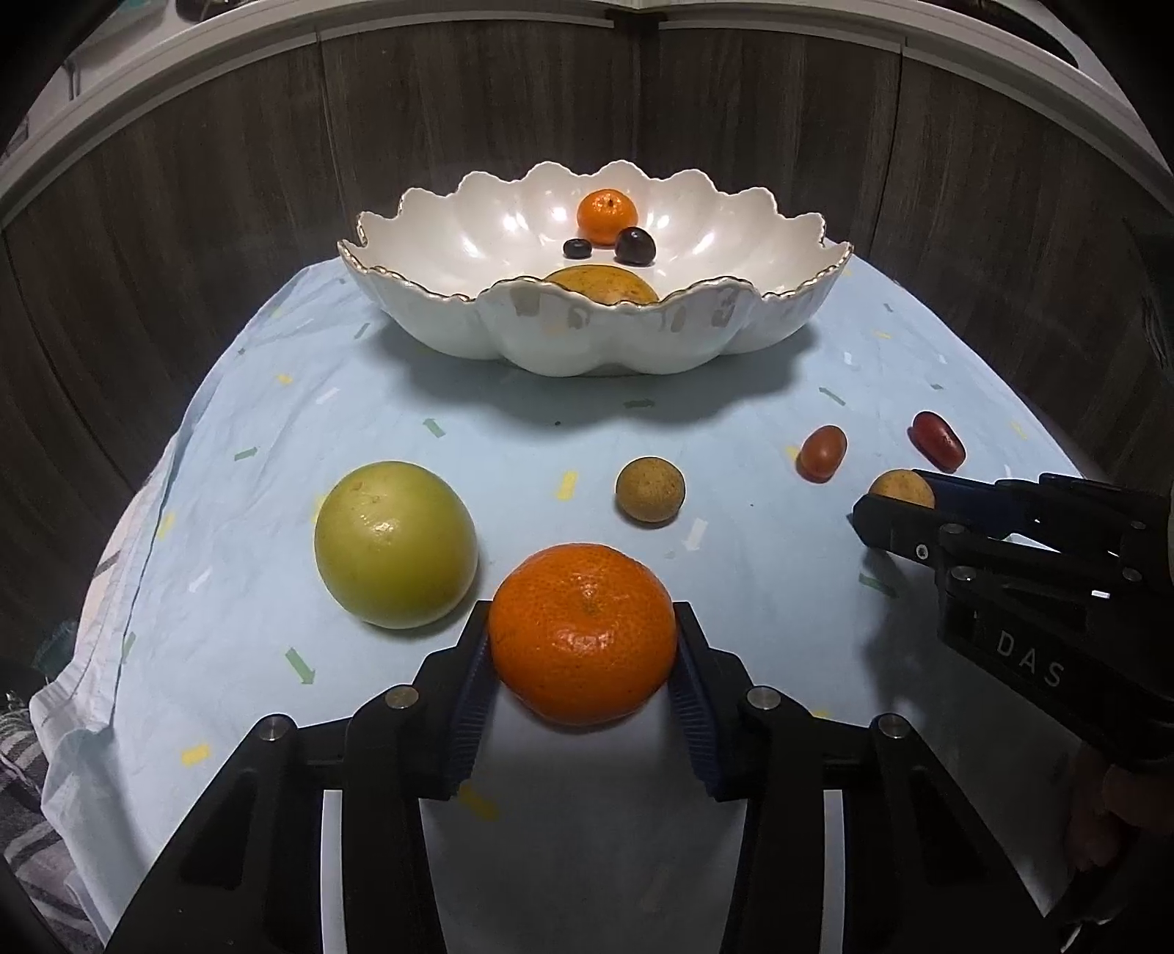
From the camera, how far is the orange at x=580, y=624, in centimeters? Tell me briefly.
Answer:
The orange at x=580, y=624 sits 9.2 centimeters from the camera.
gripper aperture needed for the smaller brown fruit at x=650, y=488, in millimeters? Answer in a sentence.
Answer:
The real width of the smaller brown fruit at x=650, y=488 is roughly 23 millimeters.
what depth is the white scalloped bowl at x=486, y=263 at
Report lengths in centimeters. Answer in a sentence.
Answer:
Measured from the camera, the white scalloped bowl at x=486, y=263 is 28.5 centimeters away.
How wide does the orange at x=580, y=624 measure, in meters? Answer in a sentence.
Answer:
From the image, the width of the orange at x=580, y=624 is estimated at 0.042 meters.
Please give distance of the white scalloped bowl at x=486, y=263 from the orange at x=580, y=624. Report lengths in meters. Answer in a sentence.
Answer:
The white scalloped bowl at x=486, y=263 and the orange at x=580, y=624 sit about 0.282 meters from each other.
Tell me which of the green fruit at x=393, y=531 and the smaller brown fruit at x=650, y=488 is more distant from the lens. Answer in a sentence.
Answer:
Comparing how far the green fruit at x=393, y=531 and the smaller brown fruit at x=650, y=488 are from the camera, the farther is the smaller brown fruit.
